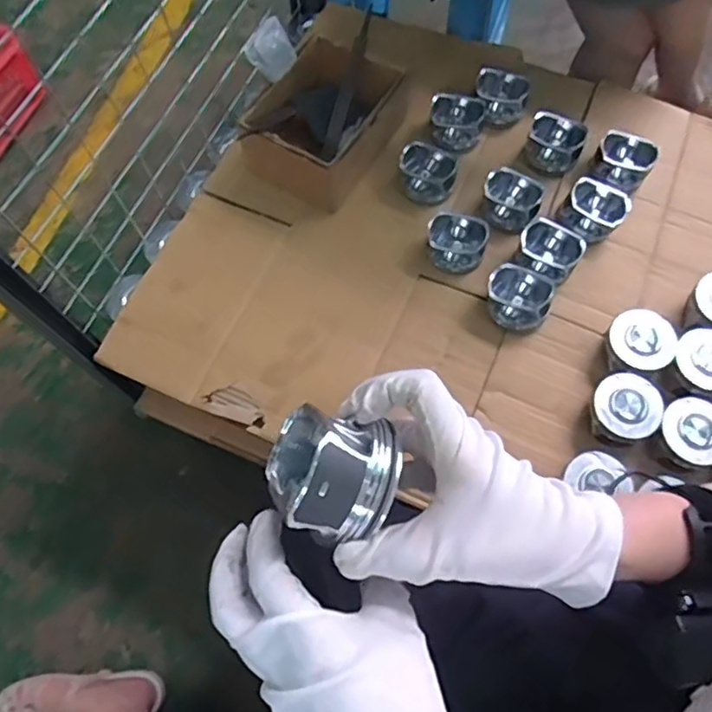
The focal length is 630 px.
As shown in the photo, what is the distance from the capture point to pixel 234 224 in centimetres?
82.4

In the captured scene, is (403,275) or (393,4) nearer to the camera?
(403,275)

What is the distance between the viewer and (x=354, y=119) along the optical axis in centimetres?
86.0

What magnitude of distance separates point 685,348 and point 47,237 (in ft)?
3.73

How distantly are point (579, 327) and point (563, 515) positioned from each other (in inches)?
20.20

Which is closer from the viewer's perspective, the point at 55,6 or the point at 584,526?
the point at 584,526

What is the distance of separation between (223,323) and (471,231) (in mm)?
335

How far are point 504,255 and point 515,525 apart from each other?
0.58m

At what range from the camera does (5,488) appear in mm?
1089

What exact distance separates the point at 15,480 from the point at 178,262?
0.57 meters

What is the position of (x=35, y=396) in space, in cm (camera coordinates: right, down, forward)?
(-57.9, 7.3, 112.8)

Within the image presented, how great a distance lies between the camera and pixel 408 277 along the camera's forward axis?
0.82 meters

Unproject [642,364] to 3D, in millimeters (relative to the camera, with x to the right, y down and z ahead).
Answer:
(330, 9, 721)

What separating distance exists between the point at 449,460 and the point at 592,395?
1.567 ft

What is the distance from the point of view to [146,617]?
1.00 meters

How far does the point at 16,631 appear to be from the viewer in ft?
3.29

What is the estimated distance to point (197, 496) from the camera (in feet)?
3.53

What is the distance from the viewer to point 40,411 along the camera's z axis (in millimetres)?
1121

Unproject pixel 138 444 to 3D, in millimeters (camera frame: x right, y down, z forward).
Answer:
(-379, 155, 1088)

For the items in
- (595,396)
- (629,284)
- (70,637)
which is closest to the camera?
(595,396)

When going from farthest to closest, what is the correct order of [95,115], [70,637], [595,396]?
[95,115]
[70,637]
[595,396]

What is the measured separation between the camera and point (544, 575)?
30.1 centimetres

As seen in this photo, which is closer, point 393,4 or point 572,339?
point 572,339
